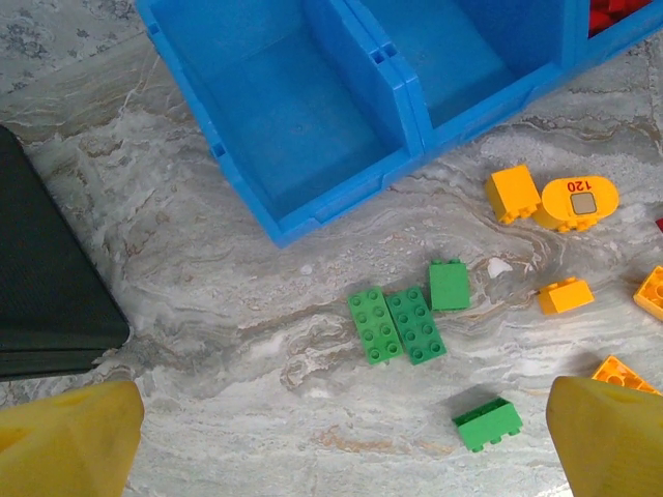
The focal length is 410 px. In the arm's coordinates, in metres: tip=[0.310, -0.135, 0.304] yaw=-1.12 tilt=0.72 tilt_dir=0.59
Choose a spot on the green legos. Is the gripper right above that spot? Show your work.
Green legos: pixel (399, 323)
Spot straight below the gripper: (380, 371)
Offset right in the picture ≈ 0.018 m
Offset up in the picture ≈ 0.041 m
Picture right, in the arm's axes = (cos(yaw), sin(yaw)) = (cos(-1.12), sin(-1.12)) = (0.436, -0.900)
Picture up, in the arm's axes = (-sin(yaw), cos(yaw)) = (0.900, 0.436)
Move = offset right * picture right + offset up * picture up = 0.018 * (0.436, -0.900) + 0.041 * (0.900, 0.436) = (0.045, 0.002) m
Goal = tip + move = (0.310, -0.135) + (0.045, 0.002) = (0.355, -0.133) m
Distance to move = sqrt(0.045^2 + 0.002^2) = 0.045 m
Lined up (within 0.02 m)? 0.045 >= 0.02, so no
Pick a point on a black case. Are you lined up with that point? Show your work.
Black case: pixel (47, 280)
Spot straight below the gripper: (380, 371)
Offset right in the picture ≈ -0.263 m
Offset up in the picture ≈ 0.071 m
Picture right, in the arm's axes = (cos(yaw), sin(yaw)) = (cos(-1.12), sin(-1.12)) = (0.436, -0.900)
Picture up, in the arm's axes = (-sin(yaw), cos(yaw)) = (0.900, 0.436)
Move = offset right * picture right + offset up * picture up = -0.263 * (0.436, -0.900) + 0.071 * (0.900, 0.436) = (-0.051, 0.268) m
Goal = tip + move = (0.310, -0.135) + (-0.051, 0.268) = (0.259, 0.133) m
Distance to move = sqrt((-0.051)^2 + 0.268^2) = 0.273 m
Lined up (within 0.02 m)? 0.273 >= 0.02, so no
